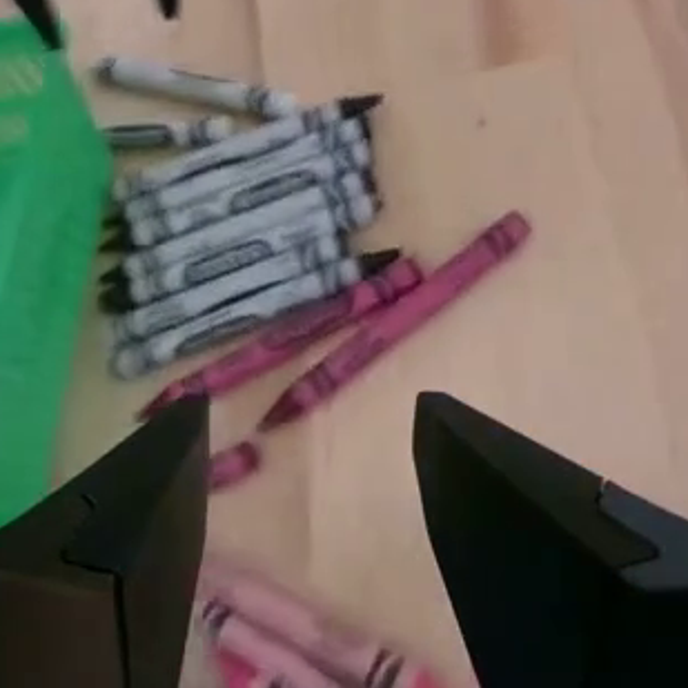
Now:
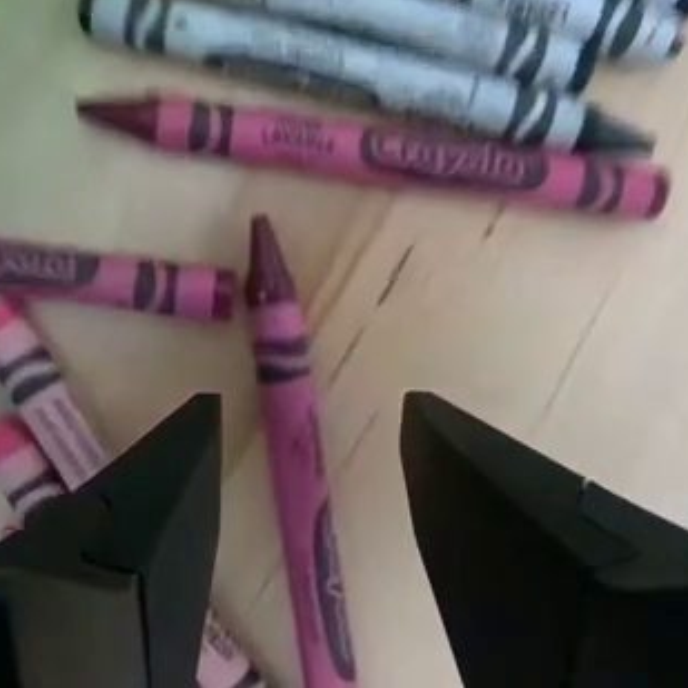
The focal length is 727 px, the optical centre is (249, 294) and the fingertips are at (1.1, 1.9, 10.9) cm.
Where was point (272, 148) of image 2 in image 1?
[227, 373]
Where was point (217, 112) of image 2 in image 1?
[194, 378]
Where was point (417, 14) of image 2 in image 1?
[253, 272]
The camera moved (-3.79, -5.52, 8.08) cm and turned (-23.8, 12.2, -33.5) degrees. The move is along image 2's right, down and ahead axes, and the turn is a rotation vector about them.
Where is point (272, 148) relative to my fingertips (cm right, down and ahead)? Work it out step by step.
In image 1: (227, 373)
Lens distortion: small
Corrected for the turn = (227, 373) rotated by (23.8, -12.2, 33.5) degrees = (119, 2)
Shift in x = 119 − 272 = -153 px
Pixels from centre = 119 − 249 = -130 px
Depth = (focal length × move right − pixels from centre × move ahead) ÷ shift = (727 × (-3.79) − (-130) × 8.08) ÷ (-153) = (-2755.33 − (-1050.4)) ÷ (-153) = -1704.93 ÷ (-153) = 11.1 cm
Right of the camera = (x − centre x) × depth ÷ focal length = (272 − 249) × 11.1 ÷ 727 = 0.4 cm
Down from the camera = (y − centre y) × depth ÷ focal length = (148 − 294) × 11.1 ÷ 727 = -2.2 cm
From the fingertips = (right, down, depth) − fingertips = (0.4, -2.2, 11.1) − (1.1, 1.9, 10.9) = (-0.7, -4.1, 0.2) cm
Would closing now pinch that exact spot? no
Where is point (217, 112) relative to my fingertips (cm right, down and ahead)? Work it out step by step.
In image 1: (194, 378)
Lens distortion: small
Corrected for the turn = (194, 378) rotated by (23.8, -12.2, 33.5) degrees = (85, -15)
Shift in x = 85 − 217 = -132 px
Pixels from centre = 85 − 249 = -164 px
Depth = (focal length × move right − pixels from centre × move ahead) ÷ shift = (727 × (-3.79) − (-164) × 8.08) ÷ (-132) = (-2755.33 − (-1325.12)) ÷ (-132) = -1430.21 ÷ (-132) = 10.8 cm
Right of the camera = (x − centre x) × depth ÷ focal length = (217 − 249) × 10.8 ÷ 727 = -0.5 cm
Down from the camera = (y − centre y) × depth ÷ focal length = (112 − 294) × 10.8 ÷ 727 = -2.7 cm
From the fingertips = (right, down, depth) − fingertips = (-0.5, -2.7, 10.8) − (1.1, 1.9, 10.9) = (-1.6, -4.6, -0.1) cm
Would closing now pinch that exact spot? no
